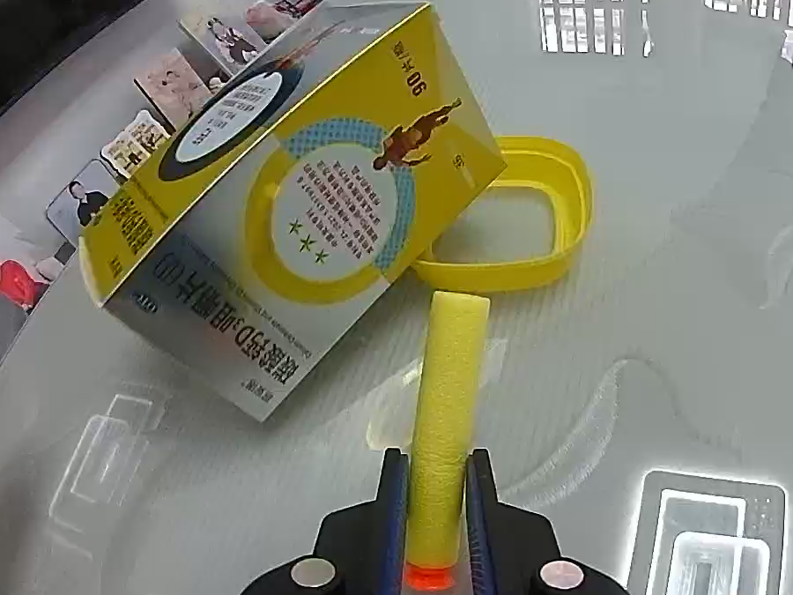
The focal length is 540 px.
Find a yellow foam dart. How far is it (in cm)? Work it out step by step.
Location: (456, 315)
Edges: (413, 437), (469, 445)
Apparent size = √((469 - 413)² + (445 - 437)²) = 57 px
True size ≈ 1.2 cm
Distance = focal length × true size / apparent size = 540 × 1.2 / 57 = 11.4 cm
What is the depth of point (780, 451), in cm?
12.9
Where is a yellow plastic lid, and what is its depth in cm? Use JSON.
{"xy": [540, 164], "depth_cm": 20.2}
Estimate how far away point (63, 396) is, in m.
0.20
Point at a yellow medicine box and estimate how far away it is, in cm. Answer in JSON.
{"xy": [265, 227], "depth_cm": 12.8}
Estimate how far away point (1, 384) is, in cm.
21.7
